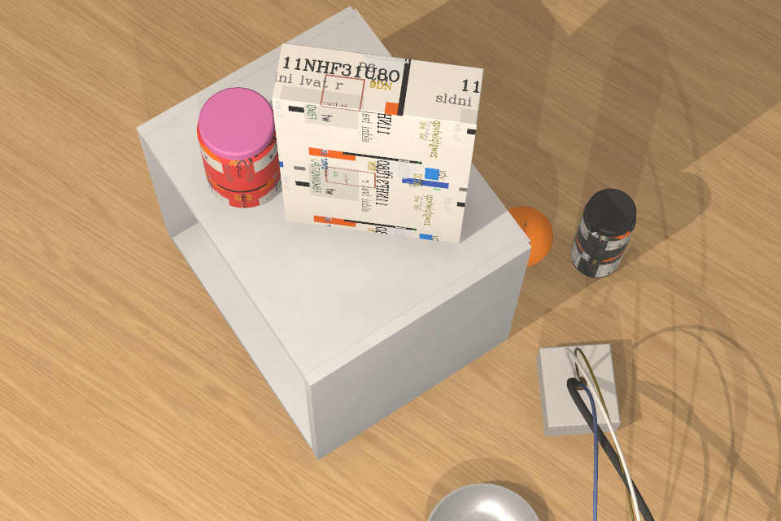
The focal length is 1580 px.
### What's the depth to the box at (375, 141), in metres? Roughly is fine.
Roughly 1.5 m

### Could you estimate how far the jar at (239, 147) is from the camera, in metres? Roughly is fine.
Roughly 1.6 m

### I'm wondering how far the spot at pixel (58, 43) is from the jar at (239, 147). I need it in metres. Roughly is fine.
Roughly 0.6 m

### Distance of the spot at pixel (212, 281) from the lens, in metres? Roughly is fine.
Roughly 2.0 m

